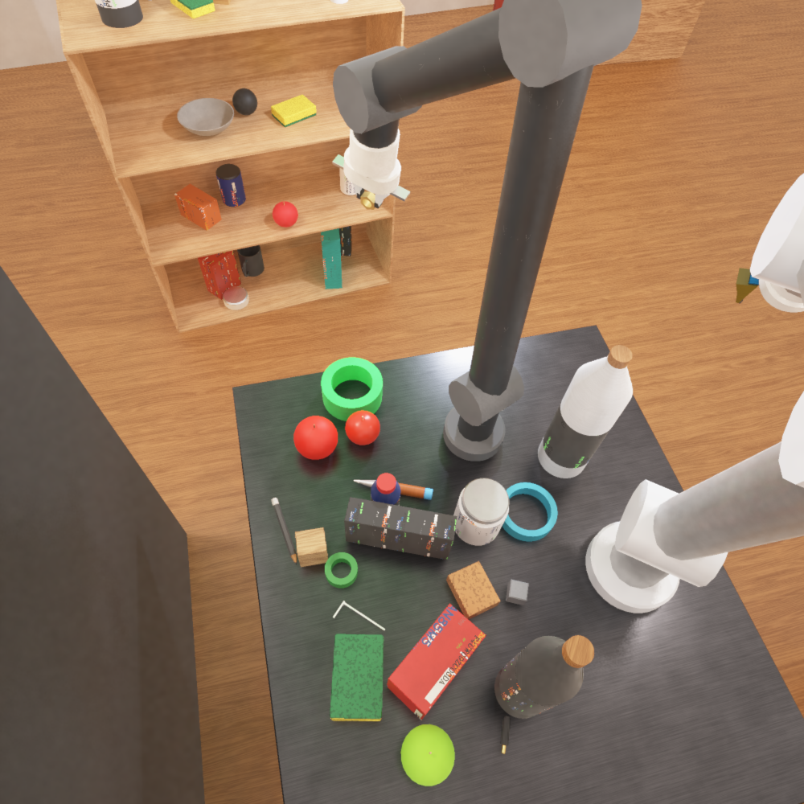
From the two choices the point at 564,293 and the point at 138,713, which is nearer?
the point at 138,713

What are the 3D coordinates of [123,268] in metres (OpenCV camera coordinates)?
(-0.998, -0.480, 2.202)

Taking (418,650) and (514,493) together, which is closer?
(418,650)

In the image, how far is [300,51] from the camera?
1.714m

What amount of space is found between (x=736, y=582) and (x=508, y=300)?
135.3 cm

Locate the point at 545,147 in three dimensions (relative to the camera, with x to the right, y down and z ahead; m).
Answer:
(0.143, -0.253, 0.612)

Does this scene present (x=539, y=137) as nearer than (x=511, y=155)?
Yes

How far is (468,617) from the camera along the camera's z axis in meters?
0.936

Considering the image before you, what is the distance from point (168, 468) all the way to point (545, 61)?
5.168 feet

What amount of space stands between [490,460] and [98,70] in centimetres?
141.9

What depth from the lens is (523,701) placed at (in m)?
0.786

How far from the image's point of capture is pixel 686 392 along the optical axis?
2.031 metres

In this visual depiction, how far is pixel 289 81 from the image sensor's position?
5.816 feet

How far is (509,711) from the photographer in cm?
87.6

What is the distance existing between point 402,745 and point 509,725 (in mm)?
158

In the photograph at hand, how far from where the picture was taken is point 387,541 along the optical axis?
98.0cm

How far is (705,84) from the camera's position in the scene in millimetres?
3038

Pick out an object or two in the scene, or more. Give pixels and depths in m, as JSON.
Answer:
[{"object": "bottle", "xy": [587, 413], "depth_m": 0.921}]
